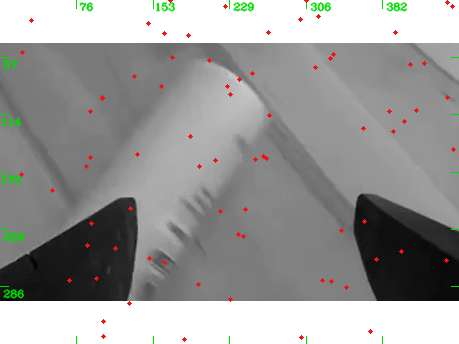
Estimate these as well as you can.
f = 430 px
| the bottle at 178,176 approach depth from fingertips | 0.07 meters |
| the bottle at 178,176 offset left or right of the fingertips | 0.03 meters left |
